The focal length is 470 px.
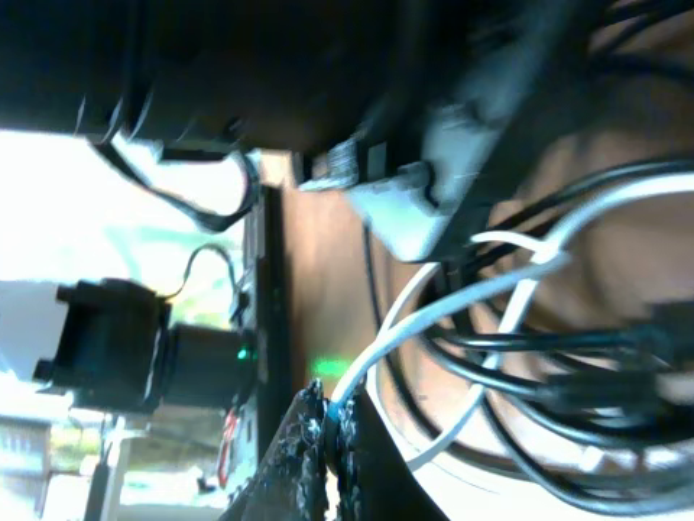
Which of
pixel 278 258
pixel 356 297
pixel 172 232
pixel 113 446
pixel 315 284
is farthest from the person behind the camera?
pixel 113 446

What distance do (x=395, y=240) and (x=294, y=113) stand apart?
0.128 feet

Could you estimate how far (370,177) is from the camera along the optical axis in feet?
0.35

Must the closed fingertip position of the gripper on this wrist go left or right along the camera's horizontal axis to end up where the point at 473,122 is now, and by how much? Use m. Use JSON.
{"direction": "right", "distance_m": 0.029}

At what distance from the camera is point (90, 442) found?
1588 millimetres

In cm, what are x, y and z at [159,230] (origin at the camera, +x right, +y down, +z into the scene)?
(-43.4, -6.9, 106.3)

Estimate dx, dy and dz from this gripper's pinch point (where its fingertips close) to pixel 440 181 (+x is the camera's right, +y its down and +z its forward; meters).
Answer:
(0.024, -0.051, 0.004)

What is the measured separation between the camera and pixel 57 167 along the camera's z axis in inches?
35.89

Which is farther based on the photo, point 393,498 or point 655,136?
point 655,136

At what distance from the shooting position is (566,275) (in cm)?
16.5

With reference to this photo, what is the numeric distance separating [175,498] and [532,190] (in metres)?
1.51

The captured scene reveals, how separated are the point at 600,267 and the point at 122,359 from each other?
0.28 meters

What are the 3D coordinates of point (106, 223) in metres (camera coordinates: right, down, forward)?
(-0.542, -0.083, 1.024)

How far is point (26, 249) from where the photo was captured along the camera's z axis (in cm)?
102.3

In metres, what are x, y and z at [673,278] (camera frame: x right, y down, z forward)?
(0.091, 0.005, 0.135)

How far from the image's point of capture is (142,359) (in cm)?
30.6

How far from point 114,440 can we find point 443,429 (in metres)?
1.46

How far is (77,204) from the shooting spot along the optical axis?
3.208ft

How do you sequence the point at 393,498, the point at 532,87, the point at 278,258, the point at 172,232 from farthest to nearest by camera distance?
1. the point at 172,232
2. the point at 278,258
3. the point at 532,87
4. the point at 393,498

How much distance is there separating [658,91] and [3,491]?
2291mm

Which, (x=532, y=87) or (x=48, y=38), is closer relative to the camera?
(x=48, y=38)

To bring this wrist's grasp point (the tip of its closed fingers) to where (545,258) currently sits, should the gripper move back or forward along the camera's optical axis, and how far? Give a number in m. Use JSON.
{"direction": "forward", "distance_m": 0.068}

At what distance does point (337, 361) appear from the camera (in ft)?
0.97

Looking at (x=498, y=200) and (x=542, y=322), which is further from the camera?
(x=542, y=322)

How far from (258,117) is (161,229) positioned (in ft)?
3.48

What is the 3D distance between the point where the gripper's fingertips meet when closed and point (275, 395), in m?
0.26

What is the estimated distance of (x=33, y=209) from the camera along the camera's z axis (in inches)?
37.93
